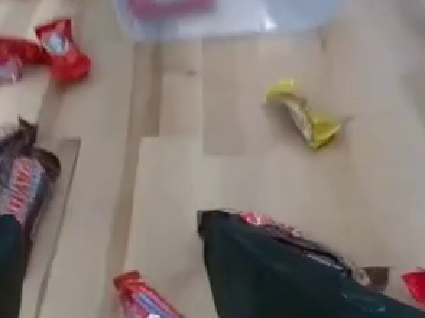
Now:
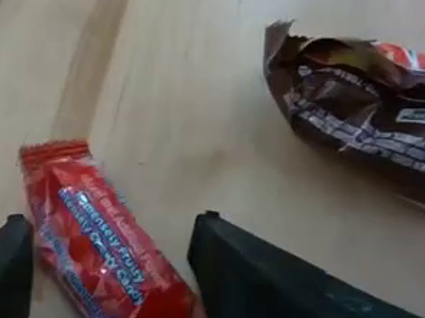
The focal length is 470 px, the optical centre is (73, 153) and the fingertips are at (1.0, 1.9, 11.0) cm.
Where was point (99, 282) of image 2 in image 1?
out of view
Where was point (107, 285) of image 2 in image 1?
out of view
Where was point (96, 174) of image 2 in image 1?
[146, 285]
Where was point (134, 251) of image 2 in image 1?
[171, 314]
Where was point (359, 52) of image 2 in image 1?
[234, 218]
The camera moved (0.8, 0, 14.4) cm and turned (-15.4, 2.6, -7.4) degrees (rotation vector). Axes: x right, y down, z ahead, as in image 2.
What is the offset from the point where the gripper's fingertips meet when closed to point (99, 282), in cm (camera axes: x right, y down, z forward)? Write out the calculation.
Same point in image 1: out of view, so can't triangulate
Depth by eye ≈ 9.5 cm
Right of the camera = (x - centre x) · depth / focal length = (99 - 73) · 9.5 / 470 = 0.5 cm
Down from the camera = (y - centre y) · depth / focal length = (282 - 153) · 9.5 / 470 = 2.6 cm
Offset = (right, down, depth) - fingertips = (0.5, 2.6, 9.5) - (1.0, 1.9, 11.0) = (-0.5, 0.7, -1.5) cm
Between the fingers? yes
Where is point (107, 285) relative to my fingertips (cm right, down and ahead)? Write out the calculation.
Same point in image 1: out of view, so can't triangulate
Depth by eye ≈ 9.4 cm
Right of the camera = (x - centre x) · depth / focal length = (107 - 73) · 9.4 / 470 = 0.7 cm
Down from the camera = (y - centre y) · depth / focal length = (285 - 153) · 9.4 / 470 = 2.6 cm
Offset = (right, down, depth) - fingertips = (0.7, 2.6, 9.4) - (1.0, 1.9, 11.0) = (-0.3, 0.7, -1.6) cm
Between the fingers? yes
